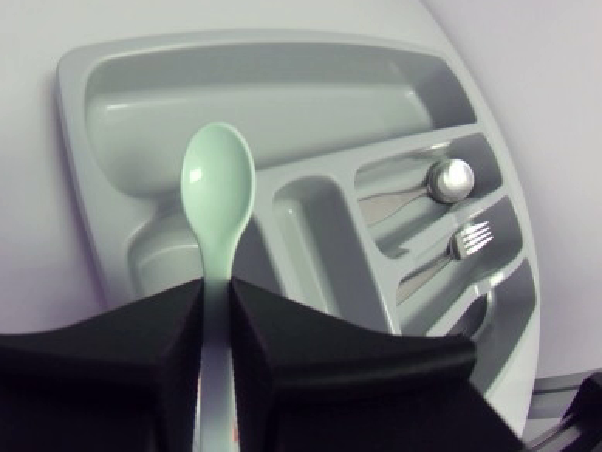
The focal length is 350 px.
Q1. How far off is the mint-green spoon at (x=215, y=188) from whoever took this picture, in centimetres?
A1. 9.9 centimetres

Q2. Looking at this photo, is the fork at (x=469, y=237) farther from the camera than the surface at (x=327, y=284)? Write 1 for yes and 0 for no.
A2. 1

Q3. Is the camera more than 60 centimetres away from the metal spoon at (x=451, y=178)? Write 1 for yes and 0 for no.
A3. 0

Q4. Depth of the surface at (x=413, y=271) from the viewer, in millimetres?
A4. 265 millimetres

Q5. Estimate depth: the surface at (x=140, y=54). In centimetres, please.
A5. 14.1 centimetres

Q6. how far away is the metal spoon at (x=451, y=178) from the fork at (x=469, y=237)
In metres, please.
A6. 0.060 metres

